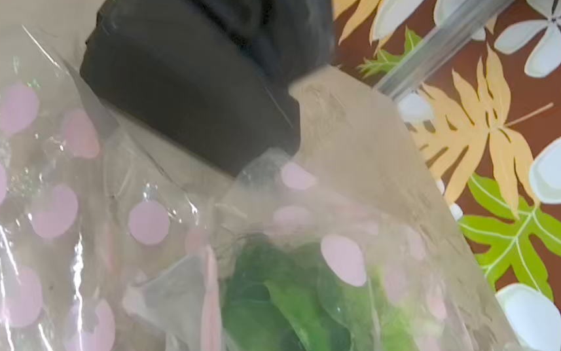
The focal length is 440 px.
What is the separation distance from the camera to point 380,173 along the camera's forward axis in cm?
60.2

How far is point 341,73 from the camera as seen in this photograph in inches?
28.58

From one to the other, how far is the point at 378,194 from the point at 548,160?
0.25m

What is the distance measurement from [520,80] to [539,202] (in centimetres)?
17.1

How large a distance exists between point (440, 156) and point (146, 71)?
1.850 ft

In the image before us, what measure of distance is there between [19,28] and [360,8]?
1.733 feet

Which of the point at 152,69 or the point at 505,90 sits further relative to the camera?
the point at 505,90

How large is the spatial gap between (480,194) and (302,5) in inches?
26.79

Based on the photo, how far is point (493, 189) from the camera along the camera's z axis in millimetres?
688

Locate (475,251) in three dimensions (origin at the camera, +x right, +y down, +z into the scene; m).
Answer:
(0.269, 0.100, 0.684)

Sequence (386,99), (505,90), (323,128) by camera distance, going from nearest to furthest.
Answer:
1. (323,128)
2. (505,90)
3. (386,99)

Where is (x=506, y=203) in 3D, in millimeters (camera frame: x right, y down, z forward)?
(303, 35, 670)

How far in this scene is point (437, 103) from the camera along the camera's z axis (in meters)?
0.79

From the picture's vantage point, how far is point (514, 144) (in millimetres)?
682

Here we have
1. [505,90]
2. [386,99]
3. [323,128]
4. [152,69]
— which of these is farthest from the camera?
[386,99]

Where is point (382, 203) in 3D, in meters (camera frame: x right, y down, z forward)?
(0.116, 0.030, 0.554)

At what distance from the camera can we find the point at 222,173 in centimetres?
38.7

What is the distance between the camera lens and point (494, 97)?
0.72 meters

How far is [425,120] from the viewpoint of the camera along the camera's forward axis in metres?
0.80

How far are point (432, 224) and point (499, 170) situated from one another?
15.2cm

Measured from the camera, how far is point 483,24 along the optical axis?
0.76 meters

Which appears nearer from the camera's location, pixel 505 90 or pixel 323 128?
pixel 323 128
